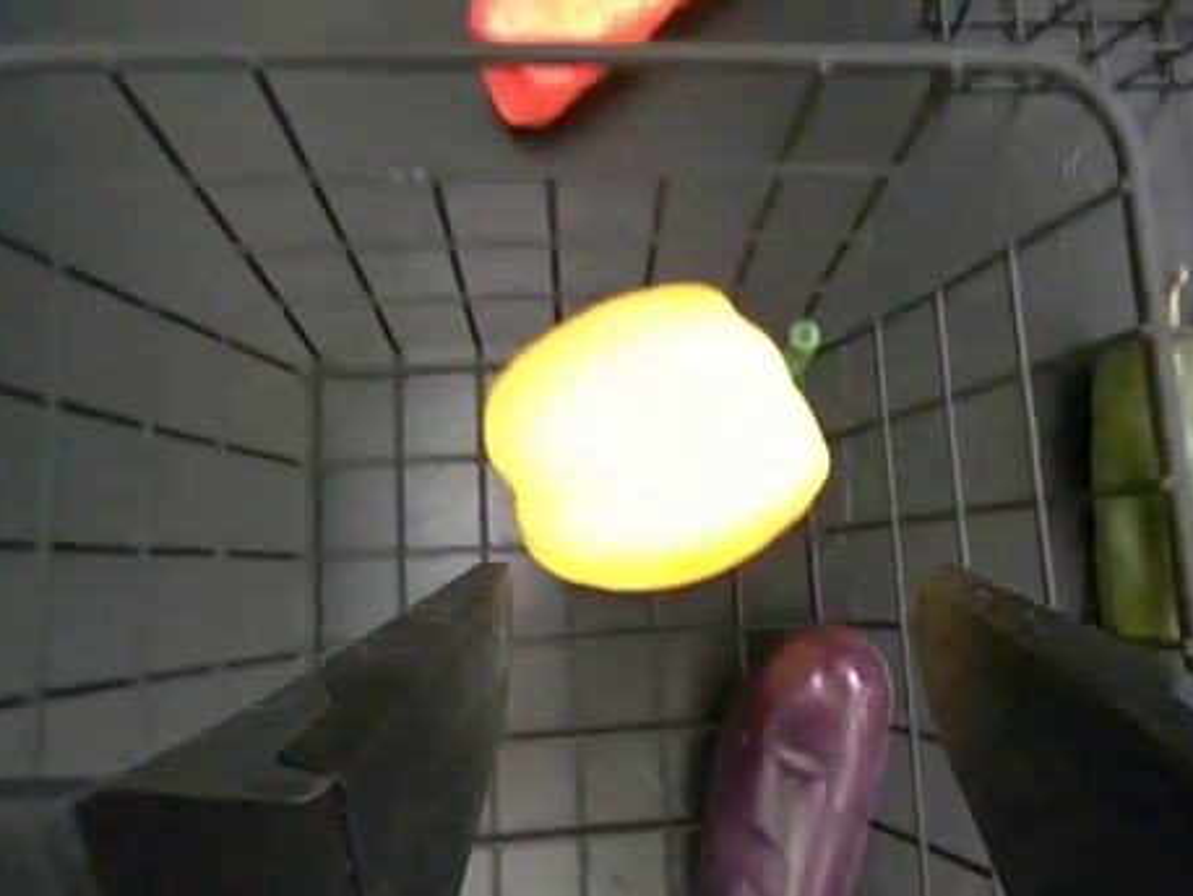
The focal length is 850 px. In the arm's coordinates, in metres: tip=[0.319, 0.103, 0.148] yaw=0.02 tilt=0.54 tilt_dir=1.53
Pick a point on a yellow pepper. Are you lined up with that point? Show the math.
Yellow pepper: at (657, 433)
Spot straight below the gripper: (673, 610)
Offset right in the picture: about -0.007 m
Offset up in the picture: about 0.039 m
Picture right, in the arm's axes = (cos(yaw), sin(yaw)) = (cos(0.02), sin(0.02)) = (1.000, 0.020)
Picture up, in the arm's axes = (-sin(yaw), cos(yaw)) = (-0.020, 1.000)
Move = offset right * picture right + offset up * picture up = -0.007 * (1.000, 0.020) + 0.039 * (-0.020, 1.000) = (-0.008, 0.039) m
Target = tip + move = (0.319, 0.103) + (-0.008, 0.039) = (0.311, 0.142) m
Distance to move = sqrt((-0.008)^2 + 0.039^2) = 0.040 m
Lined up (within 0.02 m)? 0.040 >= 0.02, so no
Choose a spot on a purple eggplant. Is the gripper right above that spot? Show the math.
Purple eggplant: at (790, 777)
Spot straight below the gripper: (673, 610)
Offset right in the picture: about 0.028 m
Offset up in the picture: about -0.043 m
Picture right, in the arm's axes = (cos(yaw), sin(yaw)) = (cos(0.02), sin(0.02)) = (1.000, 0.020)
Picture up, in the arm's axes = (-sin(yaw), cos(yaw)) = (-0.020, 1.000)
Move = offset right * picture right + offset up * picture up = 0.028 * (1.000, 0.020) + (-0.043) * (-0.020, 1.000) = (0.029, -0.042) m
Target = tip + move = (0.319, 0.103) + (0.029, -0.042) = (0.348, 0.061) m
Distance to move = sqrt(0.029^2 + (-0.042)^2) = 0.051 m
Lined up (within 0.02 m)? 0.051 >= 0.02, so no
